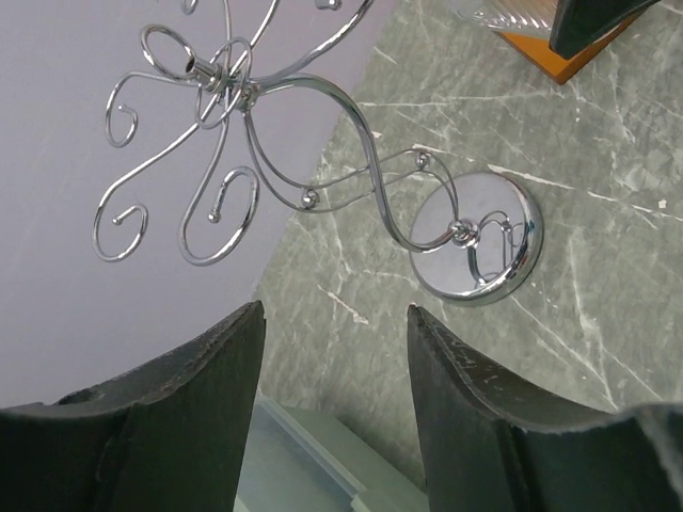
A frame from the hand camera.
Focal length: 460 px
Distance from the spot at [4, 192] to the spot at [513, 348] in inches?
21.4 inches

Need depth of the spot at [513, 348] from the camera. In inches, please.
17.3 inches

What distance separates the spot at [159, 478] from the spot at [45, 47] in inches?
21.0 inches

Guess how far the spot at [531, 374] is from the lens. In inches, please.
16.6 inches

